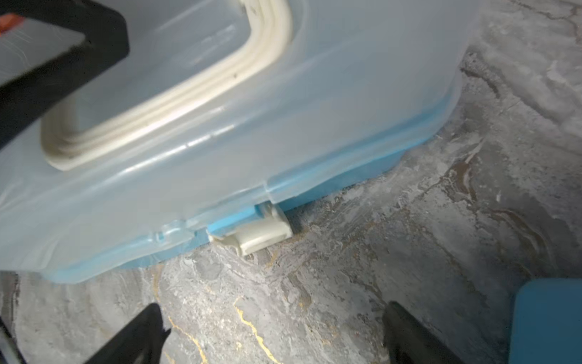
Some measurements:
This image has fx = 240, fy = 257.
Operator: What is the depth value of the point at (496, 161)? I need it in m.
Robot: 0.189
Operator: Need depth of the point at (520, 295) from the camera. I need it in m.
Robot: 0.159
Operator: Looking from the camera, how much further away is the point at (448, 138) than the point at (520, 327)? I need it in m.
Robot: 0.046
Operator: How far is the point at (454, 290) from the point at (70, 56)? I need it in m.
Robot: 0.235
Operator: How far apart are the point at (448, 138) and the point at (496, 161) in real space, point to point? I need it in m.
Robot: 0.035
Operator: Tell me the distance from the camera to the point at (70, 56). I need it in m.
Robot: 0.077
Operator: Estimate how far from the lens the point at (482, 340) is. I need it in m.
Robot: 0.160
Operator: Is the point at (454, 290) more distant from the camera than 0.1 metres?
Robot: yep
